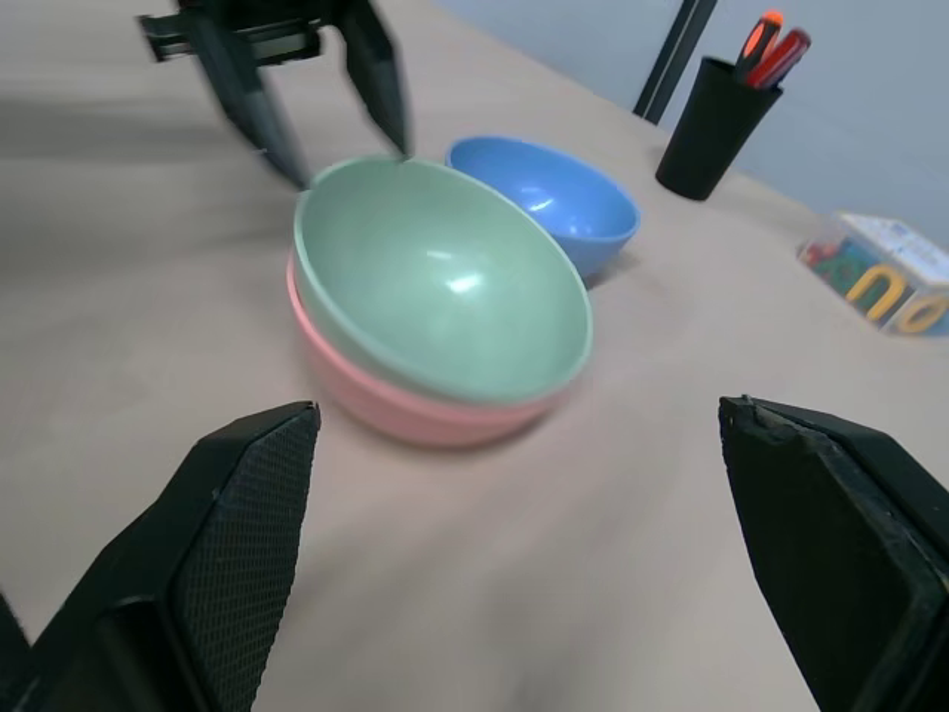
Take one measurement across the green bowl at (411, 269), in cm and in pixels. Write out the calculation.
Real size ≈ 13.1 cm
Endpoints: (296, 216), (587, 352)
Size in the image = sqrt((587 - 296)^2 + (352 - 216)^2) = 321 px
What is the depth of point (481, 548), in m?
0.229
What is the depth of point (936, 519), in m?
0.061
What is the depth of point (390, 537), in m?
0.220
